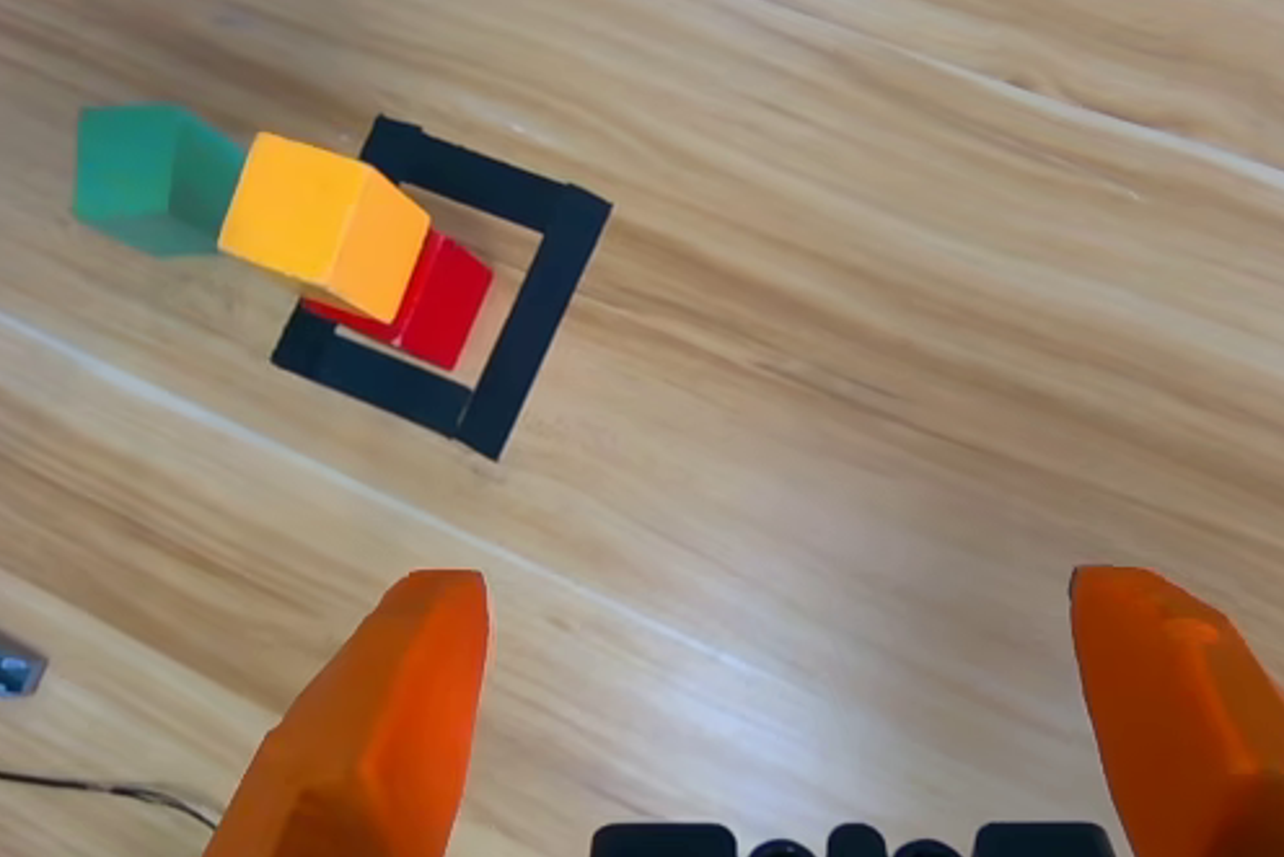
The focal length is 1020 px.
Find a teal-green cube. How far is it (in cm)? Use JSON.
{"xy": [156, 182], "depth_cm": 35.1}
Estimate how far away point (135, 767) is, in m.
0.382
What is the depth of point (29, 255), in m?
0.405
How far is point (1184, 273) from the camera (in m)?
0.331
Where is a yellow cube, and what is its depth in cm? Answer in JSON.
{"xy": [317, 216], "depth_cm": 29.5}
